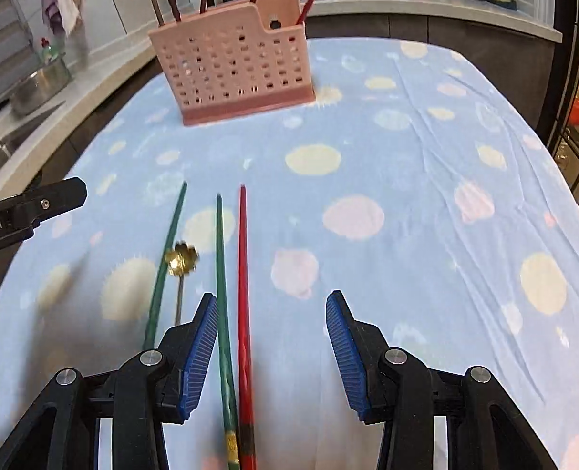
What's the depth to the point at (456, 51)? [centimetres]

66.3 cm

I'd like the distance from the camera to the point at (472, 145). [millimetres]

263 mm

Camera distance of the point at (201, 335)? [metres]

0.093 m

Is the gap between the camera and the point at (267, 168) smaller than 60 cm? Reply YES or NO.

YES

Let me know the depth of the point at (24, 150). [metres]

0.365 m

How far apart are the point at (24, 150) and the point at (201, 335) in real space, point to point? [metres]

0.567 m

